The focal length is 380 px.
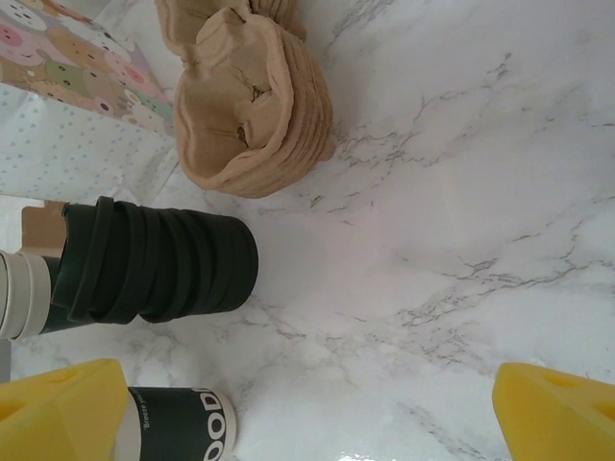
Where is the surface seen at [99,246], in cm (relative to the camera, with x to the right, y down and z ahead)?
(-13.1, 0.8, 23.6)

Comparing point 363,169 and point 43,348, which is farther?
point 43,348

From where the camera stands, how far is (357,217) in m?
0.277

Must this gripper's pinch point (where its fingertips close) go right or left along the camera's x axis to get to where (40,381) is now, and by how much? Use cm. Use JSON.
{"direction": "left", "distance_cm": 5.5}

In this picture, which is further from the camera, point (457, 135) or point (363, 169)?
point (363, 169)

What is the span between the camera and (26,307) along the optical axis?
34.4cm

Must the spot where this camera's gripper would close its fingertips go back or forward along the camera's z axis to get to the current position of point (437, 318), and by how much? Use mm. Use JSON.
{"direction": "forward", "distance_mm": 144}

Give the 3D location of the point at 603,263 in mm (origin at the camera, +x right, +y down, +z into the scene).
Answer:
(151, 15, 191)

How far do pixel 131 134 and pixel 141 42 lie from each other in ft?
0.677

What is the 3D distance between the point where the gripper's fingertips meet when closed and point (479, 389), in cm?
17.1

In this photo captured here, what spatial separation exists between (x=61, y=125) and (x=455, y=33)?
12.17 inches

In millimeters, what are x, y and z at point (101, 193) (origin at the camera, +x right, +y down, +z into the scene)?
(-208, -41, 380)

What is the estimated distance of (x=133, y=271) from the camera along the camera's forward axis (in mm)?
246

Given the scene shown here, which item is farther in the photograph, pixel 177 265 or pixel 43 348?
pixel 43 348

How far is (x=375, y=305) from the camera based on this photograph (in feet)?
0.863

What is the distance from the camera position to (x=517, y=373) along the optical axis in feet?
0.275

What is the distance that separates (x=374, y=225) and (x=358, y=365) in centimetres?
10.0

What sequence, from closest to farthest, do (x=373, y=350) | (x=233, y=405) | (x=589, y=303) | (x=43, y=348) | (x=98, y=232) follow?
(x=589, y=303), (x=98, y=232), (x=373, y=350), (x=233, y=405), (x=43, y=348)

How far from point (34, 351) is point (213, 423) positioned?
47.2cm

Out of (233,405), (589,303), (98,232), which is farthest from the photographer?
(233,405)

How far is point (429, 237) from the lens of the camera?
245 mm

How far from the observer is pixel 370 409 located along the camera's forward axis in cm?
25.9

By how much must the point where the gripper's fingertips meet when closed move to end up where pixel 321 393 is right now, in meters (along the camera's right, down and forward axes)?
(0.010, 0.084, 0.190)

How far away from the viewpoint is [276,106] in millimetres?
274

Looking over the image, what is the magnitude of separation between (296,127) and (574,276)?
17.1 centimetres

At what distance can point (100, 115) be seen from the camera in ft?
1.060

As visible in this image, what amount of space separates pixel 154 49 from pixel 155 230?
12.31 inches
